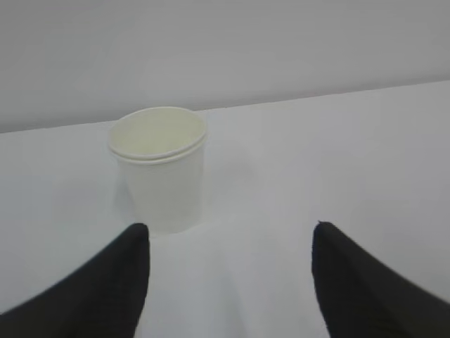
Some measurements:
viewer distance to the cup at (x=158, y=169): 23 centimeters
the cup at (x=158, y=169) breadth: 6 centimeters
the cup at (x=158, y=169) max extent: 10 centimeters
